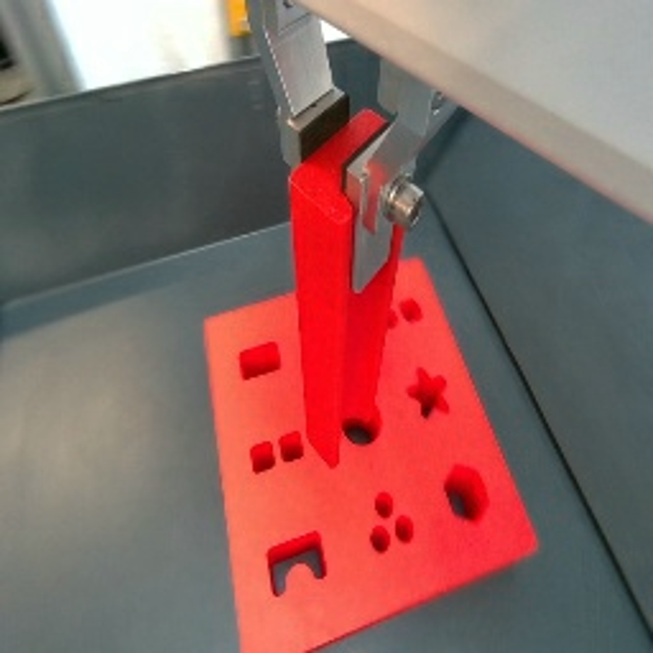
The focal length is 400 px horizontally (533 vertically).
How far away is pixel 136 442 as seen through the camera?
0.382 meters

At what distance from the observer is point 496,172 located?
45.7 centimetres

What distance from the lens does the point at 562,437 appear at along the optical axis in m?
0.379

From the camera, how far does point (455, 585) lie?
29.0 centimetres

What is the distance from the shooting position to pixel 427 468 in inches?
12.84

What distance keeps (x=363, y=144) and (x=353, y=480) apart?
23.6 centimetres

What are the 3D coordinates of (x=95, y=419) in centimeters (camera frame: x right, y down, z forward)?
(-22.1, 6.9, 39.1)

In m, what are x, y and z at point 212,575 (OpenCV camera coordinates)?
(-0.090, 0.158, 0.334)

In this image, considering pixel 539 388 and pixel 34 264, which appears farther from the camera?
pixel 34 264

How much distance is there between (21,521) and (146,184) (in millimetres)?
270

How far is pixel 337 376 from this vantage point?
0.569ft

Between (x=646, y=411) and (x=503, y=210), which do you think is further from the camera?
(x=503, y=210)

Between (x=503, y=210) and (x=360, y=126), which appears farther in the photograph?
(x=503, y=210)

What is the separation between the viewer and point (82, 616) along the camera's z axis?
1.045 ft

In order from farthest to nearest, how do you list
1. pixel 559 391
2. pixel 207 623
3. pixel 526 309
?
1. pixel 526 309
2. pixel 559 391
3. pixel 207 623

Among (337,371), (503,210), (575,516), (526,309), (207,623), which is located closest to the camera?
(337,371)

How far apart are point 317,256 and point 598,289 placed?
0.350 m

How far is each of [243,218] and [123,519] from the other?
0.279 meters

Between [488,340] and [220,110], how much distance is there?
346mm

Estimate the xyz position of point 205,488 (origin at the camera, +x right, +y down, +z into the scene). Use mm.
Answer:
(-105, 112, 365)

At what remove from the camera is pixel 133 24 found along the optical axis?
0.433 meters

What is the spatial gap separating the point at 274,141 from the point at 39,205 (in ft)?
0.822

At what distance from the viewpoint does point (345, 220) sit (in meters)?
0.122
